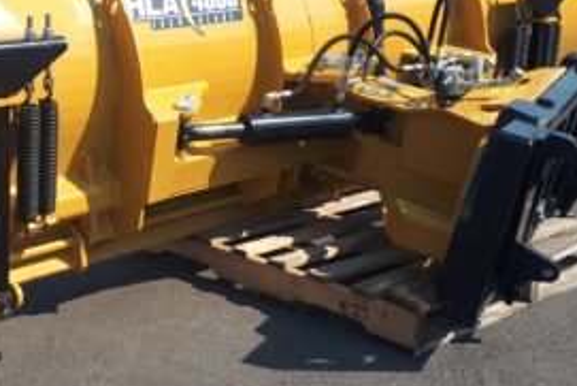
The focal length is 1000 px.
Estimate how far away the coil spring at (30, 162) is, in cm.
272.6
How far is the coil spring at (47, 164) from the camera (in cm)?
276.6
